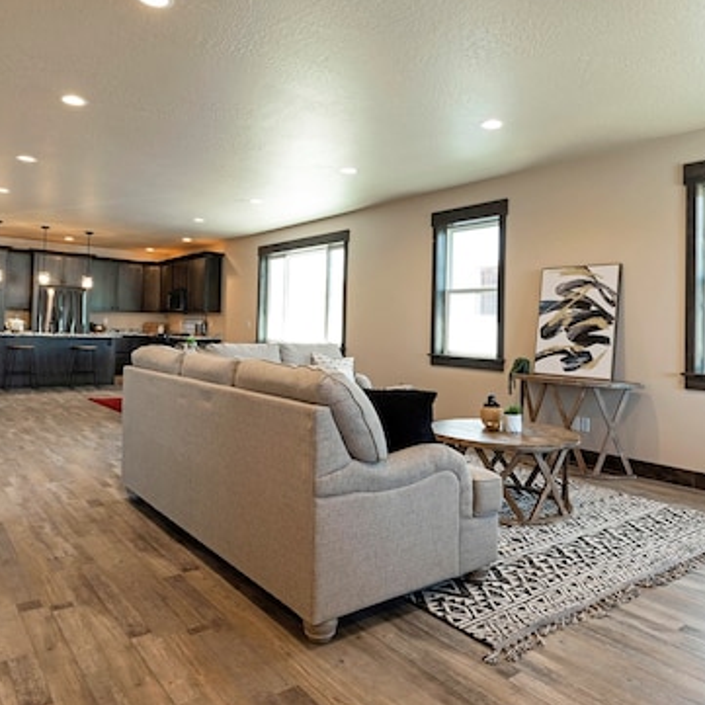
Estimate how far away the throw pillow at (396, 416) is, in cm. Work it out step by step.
Edges: (366, 394), (437, 394)
Real size ≈ 31.0 cm
Size in pixels = 437 - 366 = 71 px
Focal length ≈ 610 px
Distance = focal length · real size / size in pixels = 610 · 31.0 / 71 = 266.3 cm
